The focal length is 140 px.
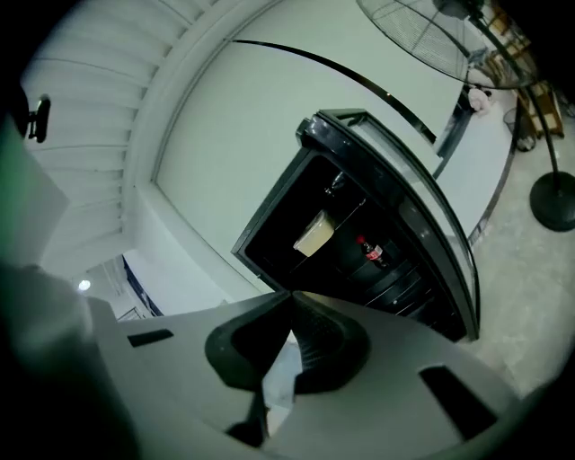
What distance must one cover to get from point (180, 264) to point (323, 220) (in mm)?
1505

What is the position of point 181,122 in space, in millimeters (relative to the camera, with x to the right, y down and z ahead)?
(-1095, -1058, 935)

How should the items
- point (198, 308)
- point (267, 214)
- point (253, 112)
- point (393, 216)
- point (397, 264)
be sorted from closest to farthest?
point (393, 216)
point (267, 214)
point (397, 264)
point (253, 112)
point (198, 308)

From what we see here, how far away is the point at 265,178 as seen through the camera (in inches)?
34.07

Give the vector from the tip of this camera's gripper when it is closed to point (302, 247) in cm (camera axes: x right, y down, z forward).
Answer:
(3.9, -0.2, 24.1)

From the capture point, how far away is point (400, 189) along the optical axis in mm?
180

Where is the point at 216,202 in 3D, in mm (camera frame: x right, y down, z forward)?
(-614, -209, 1037)

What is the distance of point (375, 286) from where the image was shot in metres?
0.601

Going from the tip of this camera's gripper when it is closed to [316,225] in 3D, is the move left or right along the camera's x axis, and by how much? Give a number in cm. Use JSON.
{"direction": "right", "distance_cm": 7.2}

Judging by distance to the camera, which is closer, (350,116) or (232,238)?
(350,116)

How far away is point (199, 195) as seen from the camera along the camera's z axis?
1073 millimetres

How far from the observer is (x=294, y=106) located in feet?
2.247

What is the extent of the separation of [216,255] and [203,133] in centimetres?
111.2

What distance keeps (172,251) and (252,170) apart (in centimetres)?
117.0

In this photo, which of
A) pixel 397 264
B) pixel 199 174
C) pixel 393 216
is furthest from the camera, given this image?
pixel 199 174

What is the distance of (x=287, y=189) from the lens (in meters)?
0.290

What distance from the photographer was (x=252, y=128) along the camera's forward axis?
79.2 centimetres

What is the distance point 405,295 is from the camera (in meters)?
0.567

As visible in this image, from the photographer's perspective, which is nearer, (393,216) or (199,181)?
(393,216)

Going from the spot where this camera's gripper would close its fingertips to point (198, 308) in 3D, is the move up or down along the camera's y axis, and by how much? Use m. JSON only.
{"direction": "down", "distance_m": 0.913}

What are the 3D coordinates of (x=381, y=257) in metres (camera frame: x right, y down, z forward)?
(0.324, 0.105, 0.424)

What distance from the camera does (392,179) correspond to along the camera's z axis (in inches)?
7.06

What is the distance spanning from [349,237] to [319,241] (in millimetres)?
308

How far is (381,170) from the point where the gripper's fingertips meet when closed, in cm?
22.2

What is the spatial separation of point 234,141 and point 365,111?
0.855m

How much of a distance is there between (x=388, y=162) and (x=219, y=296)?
1.395 m

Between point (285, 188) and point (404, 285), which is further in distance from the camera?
point (404, 285)
